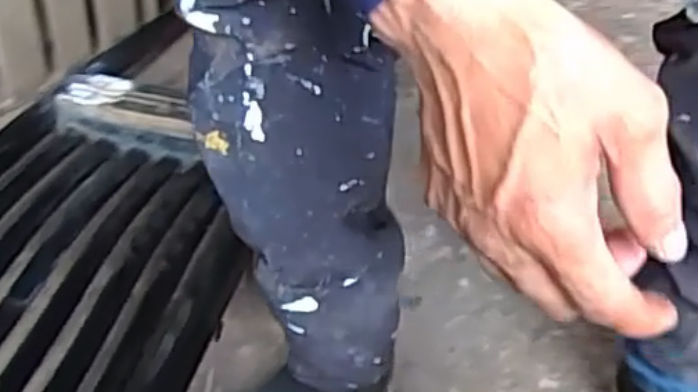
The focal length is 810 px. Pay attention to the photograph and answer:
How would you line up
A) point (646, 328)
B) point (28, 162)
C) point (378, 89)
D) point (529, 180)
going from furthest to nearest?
point (28, 162), point (378, 89), point (646, 328), point (529, 180)

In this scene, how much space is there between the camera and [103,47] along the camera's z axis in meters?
1.12

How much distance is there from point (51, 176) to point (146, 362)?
0.949 ft

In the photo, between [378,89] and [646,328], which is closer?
[646,328]

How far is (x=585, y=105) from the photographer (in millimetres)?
303

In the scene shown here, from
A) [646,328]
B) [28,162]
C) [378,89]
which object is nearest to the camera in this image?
[646,328]

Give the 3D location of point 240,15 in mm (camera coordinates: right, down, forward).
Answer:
(-61, -101, 443)

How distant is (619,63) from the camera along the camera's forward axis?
12.29 inches

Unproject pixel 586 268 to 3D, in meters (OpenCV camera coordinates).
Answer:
(0.085, 0.025, 0.316)

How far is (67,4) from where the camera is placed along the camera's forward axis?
3.448 ft

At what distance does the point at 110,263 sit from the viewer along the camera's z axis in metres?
0.78

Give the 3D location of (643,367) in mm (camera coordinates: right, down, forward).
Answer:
(204, 118, 626)

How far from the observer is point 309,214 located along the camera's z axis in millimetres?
534

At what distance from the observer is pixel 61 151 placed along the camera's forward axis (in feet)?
2.94

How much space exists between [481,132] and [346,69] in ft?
0.65

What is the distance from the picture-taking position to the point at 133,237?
0.80 metres

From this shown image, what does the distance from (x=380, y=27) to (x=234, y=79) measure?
0.531 feet

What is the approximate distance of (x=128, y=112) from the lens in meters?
0.89

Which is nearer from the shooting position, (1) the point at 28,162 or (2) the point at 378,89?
(2) the point at 378,89

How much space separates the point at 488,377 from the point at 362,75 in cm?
33.3

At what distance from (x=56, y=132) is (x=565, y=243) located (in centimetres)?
73.5
